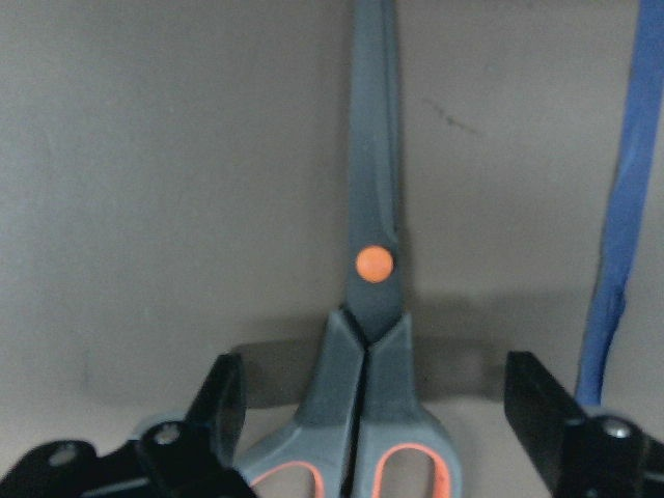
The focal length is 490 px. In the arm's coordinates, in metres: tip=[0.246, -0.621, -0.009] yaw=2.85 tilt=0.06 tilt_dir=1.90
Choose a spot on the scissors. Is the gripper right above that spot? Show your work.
Scissors: at (360, 414)
Where the gripper would land: (375, 365)
Gap right in the picture ≈ -0.006 m
Gap up in the picture ≈ -0.007 m
Picture right, in the arm's axes = (cos(yaw), sin(yaw)) = (cos(2.85), sin(2.85)) = (-0.958, 0.287)
Picture up, in the arm's axes = (-sin(yaw), cos(yaw)) = (-0.287, -0.958)
Move = gap right × picture right + gap up × picture up = -0.006 × (-0.958, 0.287) + (-0.007) × (-0.287, -0.958) = (0.008, 0.005) m
Target = tip + move = (0.246, -0.621) + (0.008, 0.005) = (0.254, -0.616) m
Distance to move = √(0.008² + 0.005²) = 0.009 m
Lined up (within 0.02 m)? 0.009 < 0.02, so yes
